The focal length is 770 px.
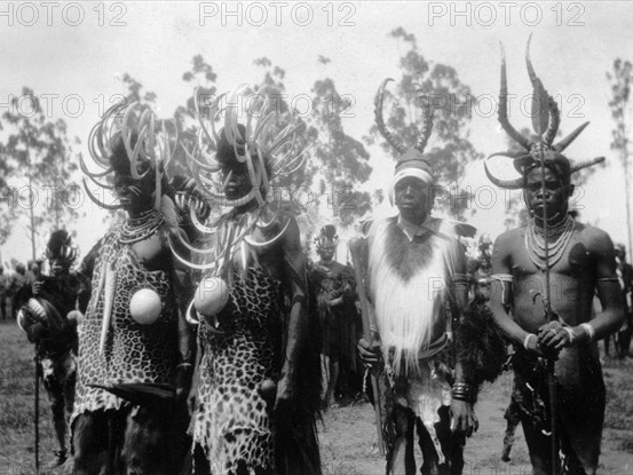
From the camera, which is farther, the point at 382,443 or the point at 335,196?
the point at 335,196

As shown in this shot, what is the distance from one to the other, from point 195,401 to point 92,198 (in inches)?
53.5

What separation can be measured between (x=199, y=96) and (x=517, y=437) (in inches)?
224

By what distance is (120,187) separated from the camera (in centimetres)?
455

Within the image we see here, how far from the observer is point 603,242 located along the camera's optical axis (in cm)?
417

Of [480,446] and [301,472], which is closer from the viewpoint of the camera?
[301,472]

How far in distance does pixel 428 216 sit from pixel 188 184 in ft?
5.51

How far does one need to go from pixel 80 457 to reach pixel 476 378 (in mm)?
2240

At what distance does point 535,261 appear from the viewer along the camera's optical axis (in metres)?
4.29

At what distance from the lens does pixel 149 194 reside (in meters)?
4.58

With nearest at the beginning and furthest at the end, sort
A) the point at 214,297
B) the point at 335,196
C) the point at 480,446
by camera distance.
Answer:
the point at 214,297 < the point at 480,446 < the point at 335,196

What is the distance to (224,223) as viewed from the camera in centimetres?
428

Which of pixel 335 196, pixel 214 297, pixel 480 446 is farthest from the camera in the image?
pixel 335 196

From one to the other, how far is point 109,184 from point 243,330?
4.64 feet

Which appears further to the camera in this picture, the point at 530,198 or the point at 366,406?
the point at 366,406

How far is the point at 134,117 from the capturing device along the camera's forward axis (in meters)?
4.61

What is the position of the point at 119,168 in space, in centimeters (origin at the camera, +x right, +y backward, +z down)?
(-116, -455, -41)

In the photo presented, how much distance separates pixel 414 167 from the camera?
14.6 feet

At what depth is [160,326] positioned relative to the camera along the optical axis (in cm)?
440

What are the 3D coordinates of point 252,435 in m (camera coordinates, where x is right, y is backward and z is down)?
(-0.33, -3.95, 1.01)

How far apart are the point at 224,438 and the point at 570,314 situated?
195 centimetres

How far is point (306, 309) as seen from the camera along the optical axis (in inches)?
162

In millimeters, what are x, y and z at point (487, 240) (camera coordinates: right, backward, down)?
(2705, -12261, 54)
